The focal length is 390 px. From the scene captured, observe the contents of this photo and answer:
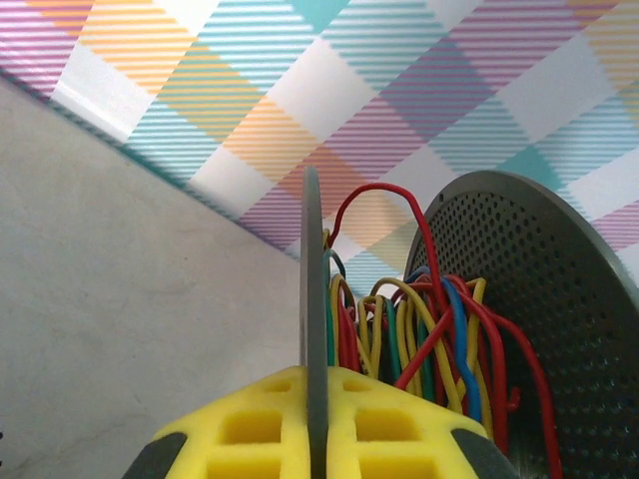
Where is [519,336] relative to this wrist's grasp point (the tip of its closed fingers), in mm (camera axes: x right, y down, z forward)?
(73, -1, 47)

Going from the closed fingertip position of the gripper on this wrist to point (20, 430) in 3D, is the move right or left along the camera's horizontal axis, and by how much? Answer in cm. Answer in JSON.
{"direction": "left", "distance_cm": 21.3}

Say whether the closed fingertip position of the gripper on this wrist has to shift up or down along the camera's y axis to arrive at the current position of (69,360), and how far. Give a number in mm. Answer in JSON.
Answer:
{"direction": "down", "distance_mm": 65}

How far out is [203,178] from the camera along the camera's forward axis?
0.52 meters

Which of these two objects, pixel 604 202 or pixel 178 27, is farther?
pixel 604 202

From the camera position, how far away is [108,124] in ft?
1.52

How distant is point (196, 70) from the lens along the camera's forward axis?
1.354 feet

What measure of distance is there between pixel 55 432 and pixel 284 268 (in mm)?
332

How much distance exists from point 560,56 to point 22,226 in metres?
0.54

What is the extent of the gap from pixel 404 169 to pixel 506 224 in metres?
0.36

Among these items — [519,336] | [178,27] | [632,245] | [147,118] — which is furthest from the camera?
[632,245]

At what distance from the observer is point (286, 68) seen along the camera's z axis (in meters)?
0.41

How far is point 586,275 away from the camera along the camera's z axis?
113 millimetres

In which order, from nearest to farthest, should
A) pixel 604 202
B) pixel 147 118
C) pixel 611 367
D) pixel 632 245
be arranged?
pixel 611 367 < pixel 147 118 < pixel 604 202 < pixel 632 245

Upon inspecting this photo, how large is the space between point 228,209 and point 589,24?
45.0 cm

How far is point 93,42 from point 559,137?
51.8cm

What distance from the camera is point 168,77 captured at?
16.51 inches

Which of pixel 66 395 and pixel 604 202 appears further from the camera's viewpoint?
pixel 604 202

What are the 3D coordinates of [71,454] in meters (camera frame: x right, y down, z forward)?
(-0.184, 0.162, 0.294)

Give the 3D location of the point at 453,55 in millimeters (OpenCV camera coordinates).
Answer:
(140, -186, 389)

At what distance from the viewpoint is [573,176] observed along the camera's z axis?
1.597 ft

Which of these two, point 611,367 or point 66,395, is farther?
point 66,395

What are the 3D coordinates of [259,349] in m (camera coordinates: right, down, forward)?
(-0.065, 0.130, 0.466)

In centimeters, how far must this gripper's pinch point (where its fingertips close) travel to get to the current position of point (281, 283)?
46.0

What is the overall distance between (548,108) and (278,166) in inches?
12.38

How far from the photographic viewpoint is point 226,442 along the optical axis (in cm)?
6.6

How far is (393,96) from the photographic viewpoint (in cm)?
42.4
